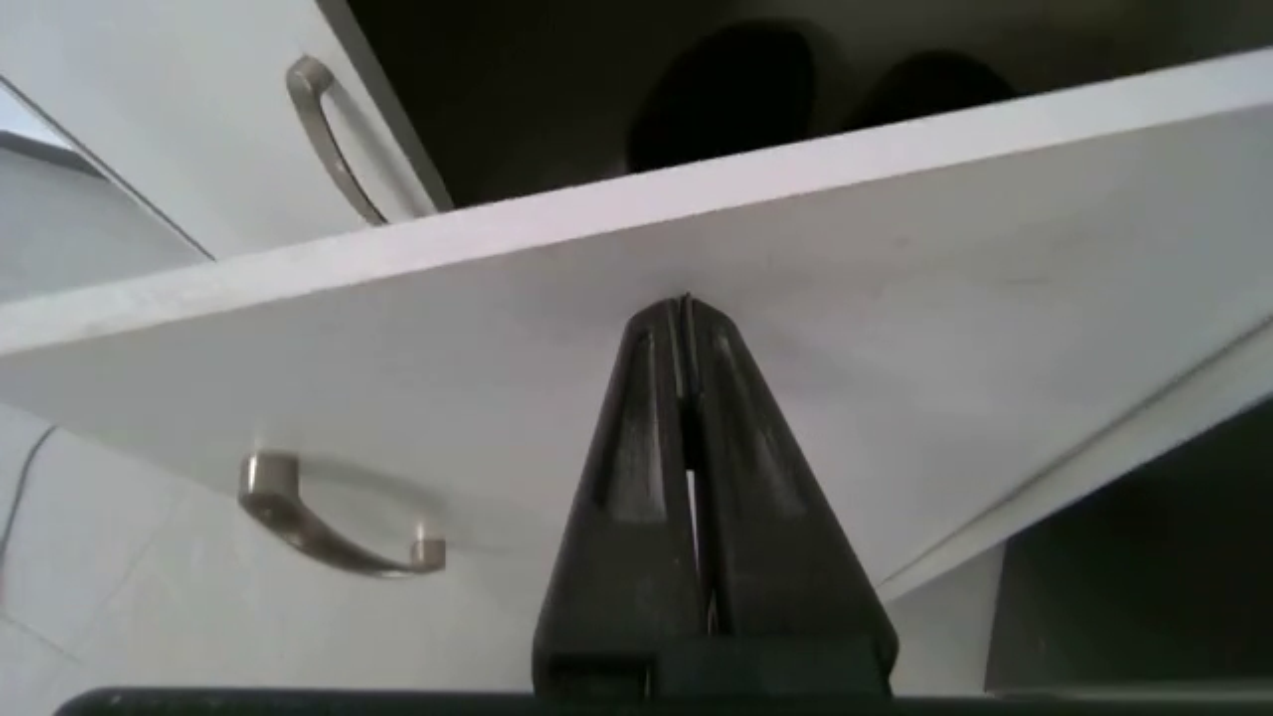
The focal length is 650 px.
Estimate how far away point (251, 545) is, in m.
1.01
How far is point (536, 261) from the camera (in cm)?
12.1
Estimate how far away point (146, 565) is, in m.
1.03
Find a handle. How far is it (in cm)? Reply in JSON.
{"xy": [311, 78], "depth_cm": 22.9}
